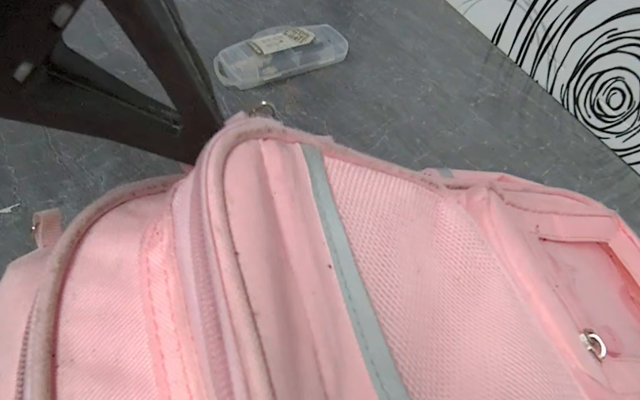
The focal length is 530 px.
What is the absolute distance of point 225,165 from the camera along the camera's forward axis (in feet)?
0.471

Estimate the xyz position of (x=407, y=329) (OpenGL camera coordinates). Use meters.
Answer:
(0.026, -0.037, -0.158)

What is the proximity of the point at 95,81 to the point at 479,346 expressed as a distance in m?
0.149

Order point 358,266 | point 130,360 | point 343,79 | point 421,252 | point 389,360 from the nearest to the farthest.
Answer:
point 130,360 → point 389,360 → point 358,266 → point 421,252 → point 343,79

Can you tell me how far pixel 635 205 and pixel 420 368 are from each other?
447mm

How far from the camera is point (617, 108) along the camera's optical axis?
23.97 inches

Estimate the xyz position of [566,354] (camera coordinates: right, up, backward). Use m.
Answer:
(0.096, -0.058, -0.209)

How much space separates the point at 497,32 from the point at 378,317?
0.632 metres

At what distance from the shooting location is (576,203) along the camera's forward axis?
315mm

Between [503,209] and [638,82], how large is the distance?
43.2cm

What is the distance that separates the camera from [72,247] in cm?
13.4

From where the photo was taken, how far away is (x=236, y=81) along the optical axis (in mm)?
477

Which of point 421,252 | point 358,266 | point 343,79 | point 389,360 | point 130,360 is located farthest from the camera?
point 343,79

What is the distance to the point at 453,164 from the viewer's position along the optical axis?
1.594 ft

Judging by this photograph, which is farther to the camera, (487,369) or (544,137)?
(544,137)

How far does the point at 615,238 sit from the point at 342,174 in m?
0.210

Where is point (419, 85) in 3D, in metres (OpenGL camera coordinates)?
(0.097, 0.102, -0.561)

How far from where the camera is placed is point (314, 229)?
15.3cm

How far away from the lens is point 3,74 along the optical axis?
15.2cm

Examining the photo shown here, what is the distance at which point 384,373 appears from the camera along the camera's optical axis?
13.3 cm

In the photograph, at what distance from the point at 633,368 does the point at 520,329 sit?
102 millimetres

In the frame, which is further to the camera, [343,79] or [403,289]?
[343,79]

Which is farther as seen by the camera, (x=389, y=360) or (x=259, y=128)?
(x=259, y=128)
